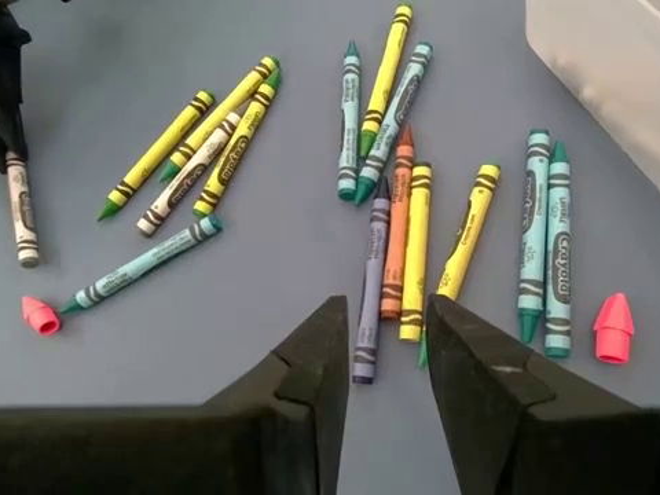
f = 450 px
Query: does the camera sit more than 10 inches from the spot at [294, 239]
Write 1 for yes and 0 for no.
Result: 0
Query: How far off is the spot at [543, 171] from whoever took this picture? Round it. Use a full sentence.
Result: The range from the camera to the spot at [543, 171] is 7 inches.
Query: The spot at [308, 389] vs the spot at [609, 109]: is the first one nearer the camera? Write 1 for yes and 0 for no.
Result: 1
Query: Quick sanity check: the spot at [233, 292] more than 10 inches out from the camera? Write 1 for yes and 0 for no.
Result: 0
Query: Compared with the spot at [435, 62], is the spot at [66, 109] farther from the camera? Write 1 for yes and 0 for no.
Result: 1
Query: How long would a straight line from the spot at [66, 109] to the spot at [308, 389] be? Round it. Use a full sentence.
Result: The distance separating the spot at [66, 109] and the spot at [308, 389] is roughly 12 inches.
